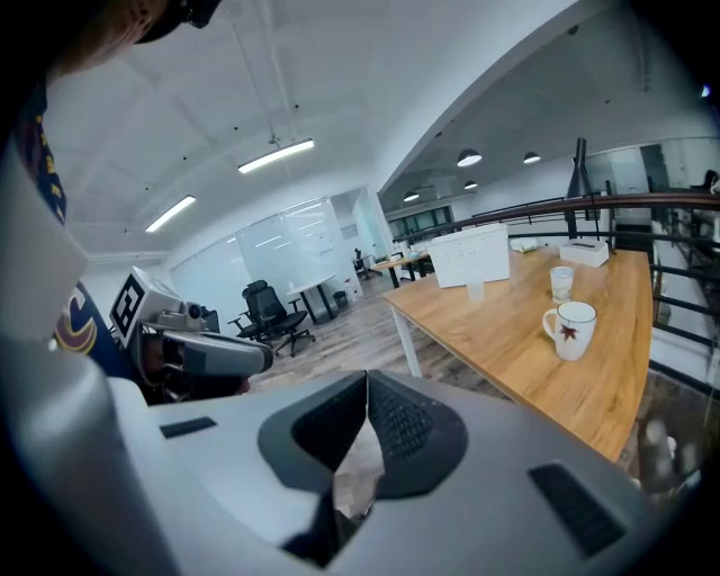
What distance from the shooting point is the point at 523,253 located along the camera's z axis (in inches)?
29.13

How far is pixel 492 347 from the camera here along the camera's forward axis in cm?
32.4

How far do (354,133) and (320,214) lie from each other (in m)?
1.84

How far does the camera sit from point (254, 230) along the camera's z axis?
306.1cm

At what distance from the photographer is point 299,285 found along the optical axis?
3.40 meters

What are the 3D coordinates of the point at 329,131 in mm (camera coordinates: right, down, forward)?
(-741, -2912, 2459)

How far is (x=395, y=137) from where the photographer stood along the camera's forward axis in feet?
6.80

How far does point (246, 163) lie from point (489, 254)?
122.13 inches

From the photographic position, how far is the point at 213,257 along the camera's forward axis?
2901mm

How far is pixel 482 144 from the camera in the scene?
3.16 m

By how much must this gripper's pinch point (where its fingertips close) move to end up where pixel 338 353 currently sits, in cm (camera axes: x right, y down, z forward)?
(-35.2, 74.0, 178.3)

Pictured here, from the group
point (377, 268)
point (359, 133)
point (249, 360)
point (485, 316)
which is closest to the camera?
point (249, 360)

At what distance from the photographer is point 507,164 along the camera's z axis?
3.69 m

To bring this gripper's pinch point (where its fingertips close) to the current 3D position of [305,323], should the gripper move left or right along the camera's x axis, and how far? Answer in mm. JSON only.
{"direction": "left", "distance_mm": 1240}

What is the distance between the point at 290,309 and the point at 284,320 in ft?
3.75

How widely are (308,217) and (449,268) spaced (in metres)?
3.35

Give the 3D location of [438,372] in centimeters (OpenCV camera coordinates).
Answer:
(53.8, 67.1, 117.3)

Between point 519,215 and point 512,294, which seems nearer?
point 512,294

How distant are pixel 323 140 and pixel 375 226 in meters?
2.18

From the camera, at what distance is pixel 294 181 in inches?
119.52

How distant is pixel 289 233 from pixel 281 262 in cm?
63.2

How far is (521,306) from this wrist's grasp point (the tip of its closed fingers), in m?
0.54

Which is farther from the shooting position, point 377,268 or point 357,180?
point 357,180

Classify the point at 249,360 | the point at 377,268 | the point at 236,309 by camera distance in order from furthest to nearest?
the point at 236,309 → the point at 377,268 → the point at 249,360

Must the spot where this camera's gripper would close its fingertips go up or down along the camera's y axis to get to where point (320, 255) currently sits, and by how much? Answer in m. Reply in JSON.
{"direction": "up", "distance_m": 0.697}

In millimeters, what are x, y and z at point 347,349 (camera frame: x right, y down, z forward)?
(-256, 747, 1924)
